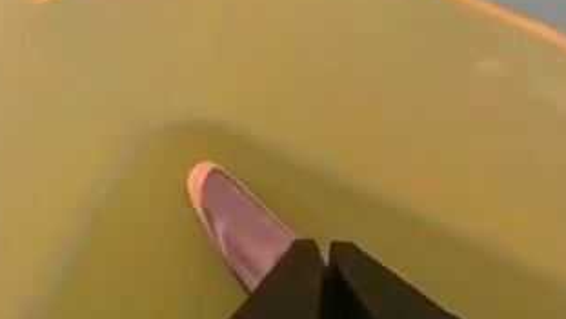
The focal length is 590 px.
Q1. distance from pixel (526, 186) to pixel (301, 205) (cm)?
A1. Estimated: 5 centimetres.

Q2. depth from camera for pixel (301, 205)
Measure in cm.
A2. About 13 centimetres from the camera.

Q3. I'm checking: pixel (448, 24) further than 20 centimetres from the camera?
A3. No.

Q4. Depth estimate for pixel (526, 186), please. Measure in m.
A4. Somewhere near 0.14 metres.

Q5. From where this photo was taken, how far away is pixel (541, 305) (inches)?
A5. I'd estimate 5 inches.

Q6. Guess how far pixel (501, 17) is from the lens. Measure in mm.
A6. Looks like 147 millimetres.

